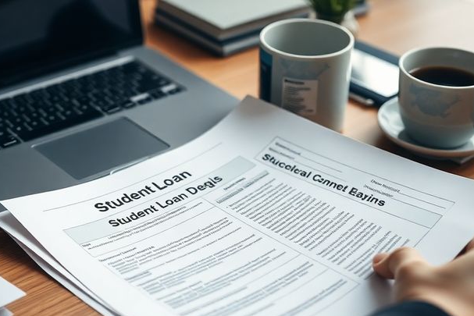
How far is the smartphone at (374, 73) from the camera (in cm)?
101.5
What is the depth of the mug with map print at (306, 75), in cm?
89.9
